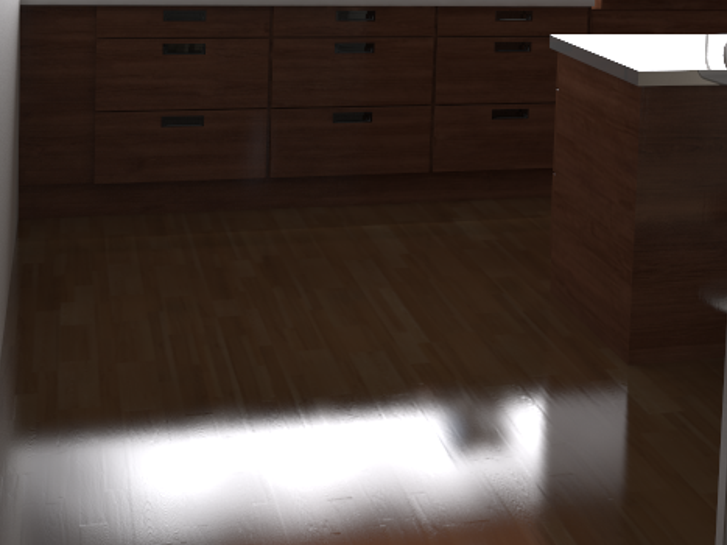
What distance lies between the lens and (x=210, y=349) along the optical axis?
380 cm

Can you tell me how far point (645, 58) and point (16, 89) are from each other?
208 centimetres

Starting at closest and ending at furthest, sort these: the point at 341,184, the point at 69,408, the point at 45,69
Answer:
1. the point at 69,408
2. the point at 45,69
3. the point at 341,184

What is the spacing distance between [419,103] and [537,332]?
145 cm

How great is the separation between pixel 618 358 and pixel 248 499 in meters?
1.20

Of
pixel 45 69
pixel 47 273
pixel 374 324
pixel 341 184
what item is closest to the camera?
pixel 374 324

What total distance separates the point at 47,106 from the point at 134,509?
2.27 m

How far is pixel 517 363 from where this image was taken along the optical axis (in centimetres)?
371

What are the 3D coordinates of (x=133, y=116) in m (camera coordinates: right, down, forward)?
(-0.81, -0.55, 4.92)

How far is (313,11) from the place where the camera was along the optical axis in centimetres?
494

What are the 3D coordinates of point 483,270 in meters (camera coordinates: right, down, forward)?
(0.38, -0.01, 4.48)

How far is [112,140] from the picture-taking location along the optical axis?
16.2ft

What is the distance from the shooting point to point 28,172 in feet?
16.2

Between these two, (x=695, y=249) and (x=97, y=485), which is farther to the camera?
(x=695, y=249)

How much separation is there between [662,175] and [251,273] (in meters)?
1.44

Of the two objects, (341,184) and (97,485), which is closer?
(97,485)

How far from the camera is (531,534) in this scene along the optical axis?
9.35ft

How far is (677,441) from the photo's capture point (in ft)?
10.7

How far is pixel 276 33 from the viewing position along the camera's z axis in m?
4.94

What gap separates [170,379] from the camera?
361 cm

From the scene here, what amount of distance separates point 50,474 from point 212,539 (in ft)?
1.52

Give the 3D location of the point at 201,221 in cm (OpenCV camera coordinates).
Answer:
(-57, -18, 498)

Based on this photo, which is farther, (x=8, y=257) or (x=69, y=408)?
(x=8, y=257)
